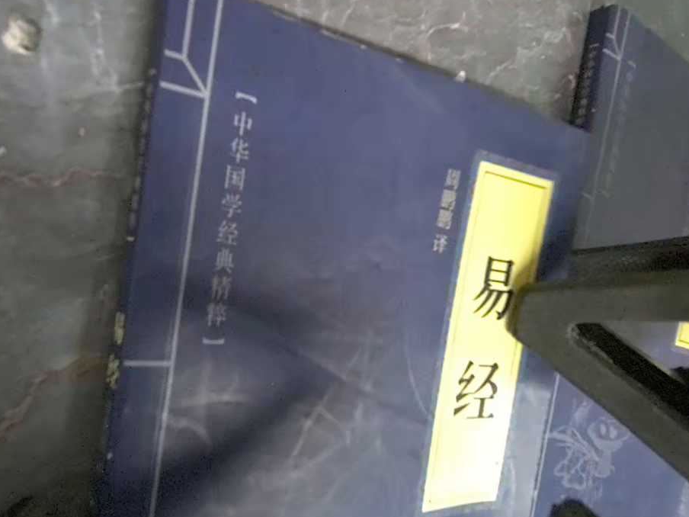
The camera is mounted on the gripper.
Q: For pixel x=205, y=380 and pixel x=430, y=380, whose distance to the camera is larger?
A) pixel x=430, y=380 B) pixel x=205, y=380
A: A
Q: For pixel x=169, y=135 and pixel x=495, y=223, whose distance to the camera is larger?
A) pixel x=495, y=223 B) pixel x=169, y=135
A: A
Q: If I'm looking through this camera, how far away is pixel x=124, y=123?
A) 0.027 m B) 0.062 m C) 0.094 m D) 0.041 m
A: C
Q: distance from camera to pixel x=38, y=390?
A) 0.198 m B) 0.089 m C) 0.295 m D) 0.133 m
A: B
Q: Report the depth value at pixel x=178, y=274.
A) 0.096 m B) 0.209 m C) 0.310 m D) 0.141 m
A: A
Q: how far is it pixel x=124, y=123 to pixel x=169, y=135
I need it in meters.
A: 0.010 m
